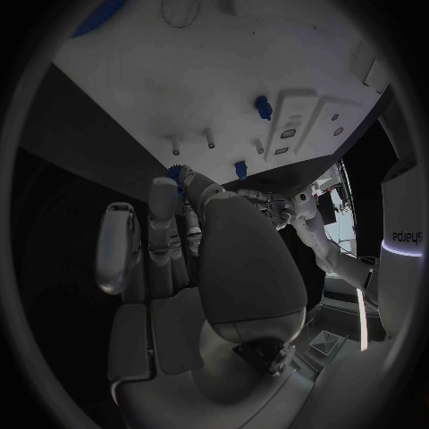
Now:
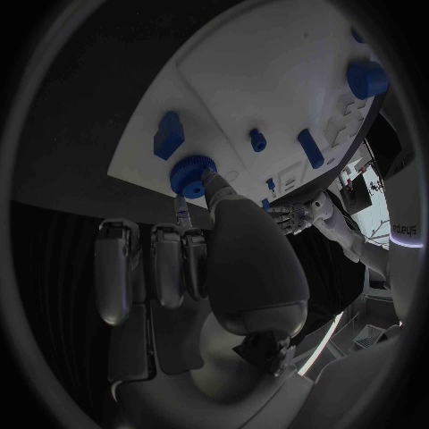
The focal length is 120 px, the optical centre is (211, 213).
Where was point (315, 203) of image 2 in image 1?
[299, 195]
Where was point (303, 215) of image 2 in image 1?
[284, 208]
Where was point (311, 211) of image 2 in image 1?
[293, 206]
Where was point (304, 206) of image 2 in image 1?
[284, 198]
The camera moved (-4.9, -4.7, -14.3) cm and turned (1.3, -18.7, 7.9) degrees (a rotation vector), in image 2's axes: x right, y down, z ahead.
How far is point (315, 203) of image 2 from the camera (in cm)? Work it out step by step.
In image 1: (299, 195)
Lens distortion: too large to triangulate
Estimated depth ≈ 34.5 cm
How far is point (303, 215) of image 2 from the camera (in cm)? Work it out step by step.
In image 1: (284, 208)
Lens distortion: too large to triangulate
Estimated depth ≈ 36.0 cm
